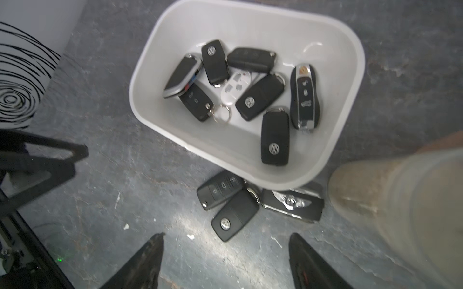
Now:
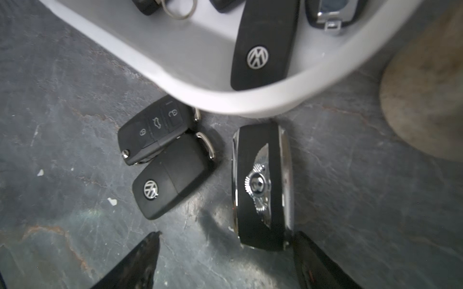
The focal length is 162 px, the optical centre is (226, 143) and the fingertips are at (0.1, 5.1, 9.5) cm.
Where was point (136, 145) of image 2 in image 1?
[211, 198]
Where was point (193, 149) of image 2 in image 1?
[248, 198]
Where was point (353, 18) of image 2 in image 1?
[314, 127]
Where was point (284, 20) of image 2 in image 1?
[283, 131]
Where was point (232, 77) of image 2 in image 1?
[262, 157]
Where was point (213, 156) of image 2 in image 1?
[259, 201]
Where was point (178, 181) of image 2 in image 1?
[241, 217]
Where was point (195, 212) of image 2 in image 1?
[250, 233]
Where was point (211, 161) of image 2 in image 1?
[258, 204]
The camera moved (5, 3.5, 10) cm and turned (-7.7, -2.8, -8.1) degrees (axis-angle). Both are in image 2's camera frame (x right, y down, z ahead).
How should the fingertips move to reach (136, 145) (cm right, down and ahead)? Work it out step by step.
In image 1: (211, 198)
Lens distortion: small
With the camera's turn undone = (211, 198) rotated by (7.7, 2.8, 8.1) degrees = (214, 173)
Shift in x = 214 - 136 = 78 px
Pixels from centre = 214 - 226 = -12 px
Depth = (focal length · move right - pixels from centre · move ahead) / shift = (162 · 5 - (-12) · 10) / 78 = (810 - (-120)) / 78 = 930 / 78 = 11.9 cm
Right of the camera = (x - centre x) · depth / focal length = (136 - 226) · 11.9 / 162 = -6.6 cm
Down from the camera = (y - centre y) · depth / focal length = (145 - 143) · 11.9 / 162 = 0.1 cm
Offset = (right, down, depth) - fingertips = (-6.6, 0.1, 11.9) - (0.1, 5.1, 9.5) = (-6.7, -5.0, 2.4) cm
Between the fingers? no
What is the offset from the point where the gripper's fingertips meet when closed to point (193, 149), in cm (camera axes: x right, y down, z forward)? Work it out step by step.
In image 1: (248, 198)
Lens distortion: small
With the camera's turn undone = (248, 198) rotated by (7.7, 2.8, 8.1) degrees = (249, 178)
Shift in x = 249 - 193 = 56 px
Pixels from centre = 249 - 226 = 23 px
Depth = (focal length · move right - pixels from centre · move ahead) / shift = (162 · 5 - 23 · 10) / 56 = (810 - 230) / 56 = 580 / 56 = 10.4 cm
Right of the camera = (x - centre x) · depth / focal length = (193 - 226) · 10.4 / 162 = -2.1 cm
Down from the camera = (y - centre y) · depth / focal length = (149 - 143) · 10.4 / 162 = 0.4 cm
Offset = (right, down, depth) - fingertips = (-2.1, 0.4, 10.4) - (0.1, 5.1, 9.5) = (-2.2, -4.7, 0.9) cm
Between the fingers? no
